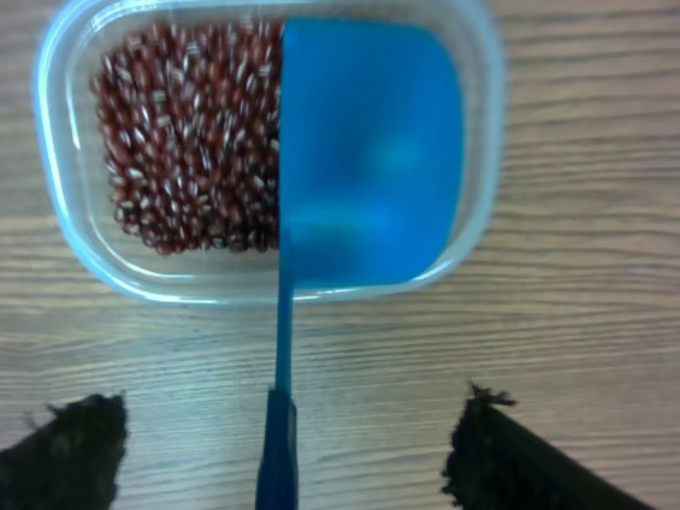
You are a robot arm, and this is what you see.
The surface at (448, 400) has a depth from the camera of 12 inches.
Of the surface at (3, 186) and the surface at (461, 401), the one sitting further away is the surface at (461, 401).
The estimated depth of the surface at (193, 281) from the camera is 7 inches.
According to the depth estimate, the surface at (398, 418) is 12 inches from the camera.
